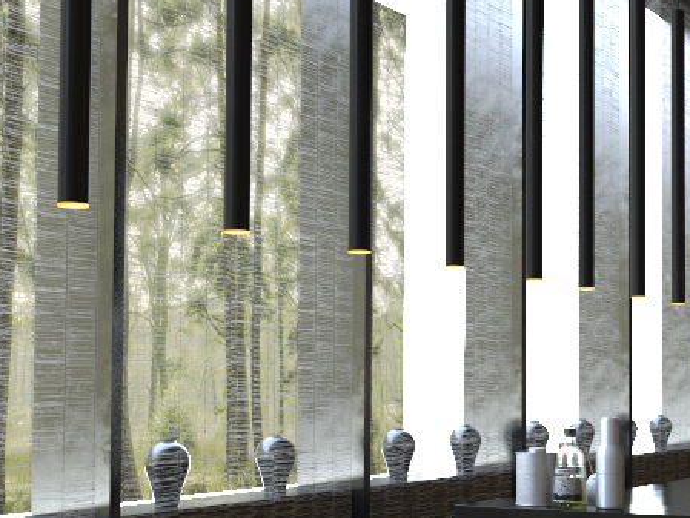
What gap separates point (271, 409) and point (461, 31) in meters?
23.1

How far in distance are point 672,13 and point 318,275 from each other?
189 centimetres

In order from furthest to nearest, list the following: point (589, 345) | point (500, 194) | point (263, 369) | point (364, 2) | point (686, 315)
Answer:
point (263, 369) → point (686, 315) → point (589, 345) → point (500, 194) → point (364, 2)

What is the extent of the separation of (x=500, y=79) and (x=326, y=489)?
2534 mm

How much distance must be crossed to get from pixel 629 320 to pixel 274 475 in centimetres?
353

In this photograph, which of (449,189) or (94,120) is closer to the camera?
(449,189)

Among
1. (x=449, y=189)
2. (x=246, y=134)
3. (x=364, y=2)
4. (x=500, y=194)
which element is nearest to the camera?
(x=246, y=134)

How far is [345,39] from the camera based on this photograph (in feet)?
19.1

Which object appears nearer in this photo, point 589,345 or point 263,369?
point 589,345

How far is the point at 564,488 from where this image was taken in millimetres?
5082

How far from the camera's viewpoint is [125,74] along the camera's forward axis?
4618 millimetres

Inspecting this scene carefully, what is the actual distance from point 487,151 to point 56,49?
3.00 meters

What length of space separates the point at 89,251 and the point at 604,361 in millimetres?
4266

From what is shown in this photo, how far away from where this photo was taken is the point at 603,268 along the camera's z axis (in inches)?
319

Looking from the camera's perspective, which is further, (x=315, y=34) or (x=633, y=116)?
(x=315, y=34)

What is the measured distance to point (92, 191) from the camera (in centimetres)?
455

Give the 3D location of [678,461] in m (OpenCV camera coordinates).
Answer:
(2.28, 1.39, 9.11)

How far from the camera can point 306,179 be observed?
5.98 meters

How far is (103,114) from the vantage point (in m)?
4.60

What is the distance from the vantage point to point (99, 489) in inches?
177

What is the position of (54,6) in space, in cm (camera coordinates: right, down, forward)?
(-90, -79, 446)

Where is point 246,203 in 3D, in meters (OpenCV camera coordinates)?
(-0.22, -0.13, 3.17)

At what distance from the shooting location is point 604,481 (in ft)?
16.5
